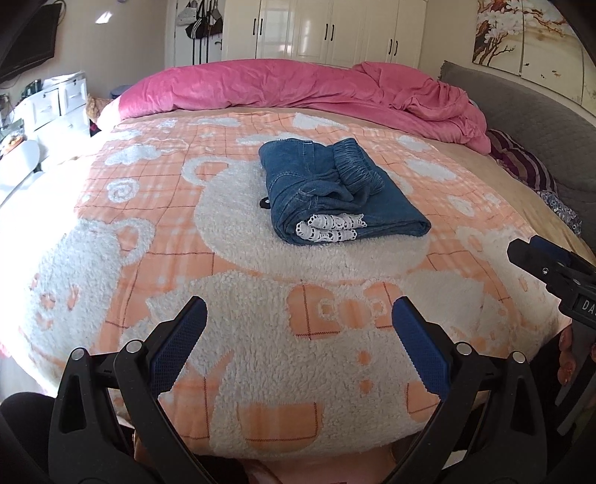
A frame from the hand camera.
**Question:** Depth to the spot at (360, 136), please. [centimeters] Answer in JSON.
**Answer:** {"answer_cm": 54.1}

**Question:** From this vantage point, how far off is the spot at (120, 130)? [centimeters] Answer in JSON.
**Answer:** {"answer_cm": 48.7}

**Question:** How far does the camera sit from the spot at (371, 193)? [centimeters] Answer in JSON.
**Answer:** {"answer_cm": 28.2}

